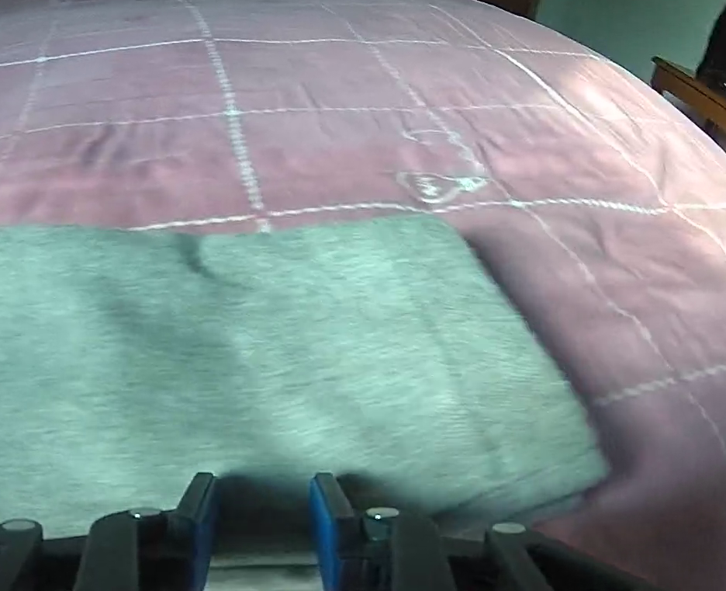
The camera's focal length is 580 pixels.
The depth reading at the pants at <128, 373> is 165 millimeters.
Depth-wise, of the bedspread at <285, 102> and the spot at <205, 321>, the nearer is the spot at <205, 321>.
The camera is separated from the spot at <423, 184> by 320 millimeters.
